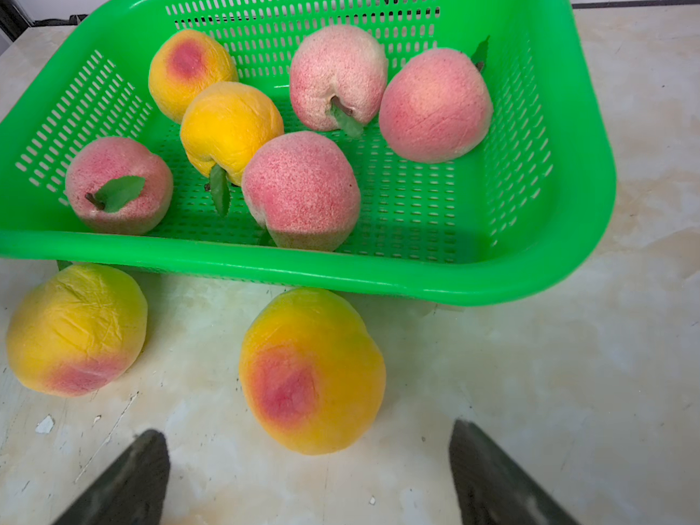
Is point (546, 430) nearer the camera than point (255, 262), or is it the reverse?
point (255, 262)
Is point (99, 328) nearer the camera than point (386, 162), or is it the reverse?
point (99, 328)
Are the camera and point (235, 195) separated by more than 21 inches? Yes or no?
no
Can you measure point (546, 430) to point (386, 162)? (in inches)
7.8 inches
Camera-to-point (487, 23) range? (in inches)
10.9 inches
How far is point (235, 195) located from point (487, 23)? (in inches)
9.2 inches
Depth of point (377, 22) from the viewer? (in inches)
11.9 inches
